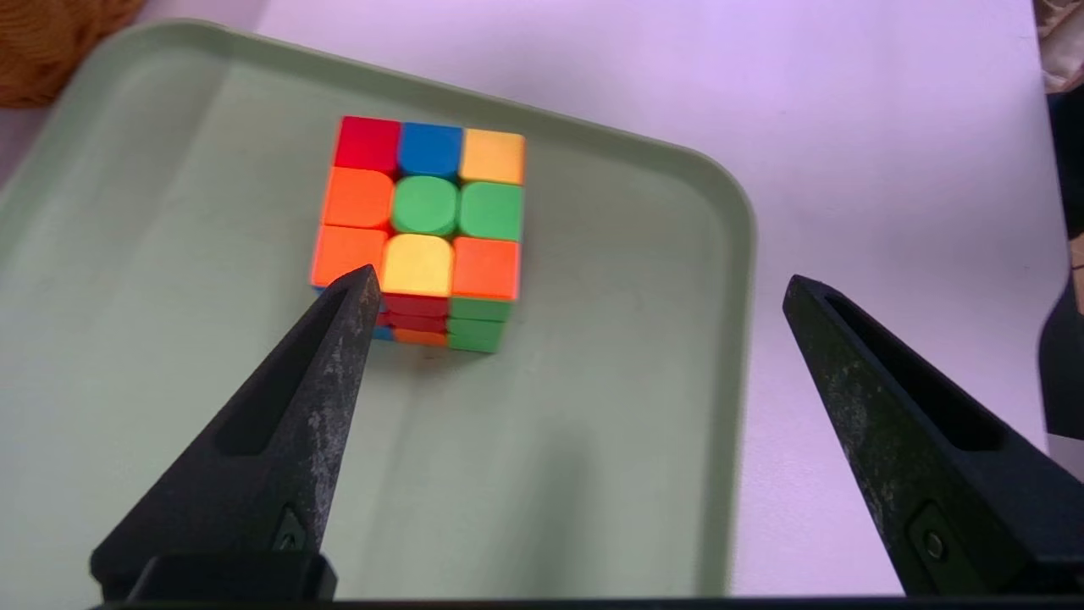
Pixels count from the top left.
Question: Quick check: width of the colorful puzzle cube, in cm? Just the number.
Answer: 5.5

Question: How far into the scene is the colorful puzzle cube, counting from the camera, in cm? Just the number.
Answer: 15.7

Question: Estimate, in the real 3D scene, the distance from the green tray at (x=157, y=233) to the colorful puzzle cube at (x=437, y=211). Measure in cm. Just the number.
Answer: 11.9

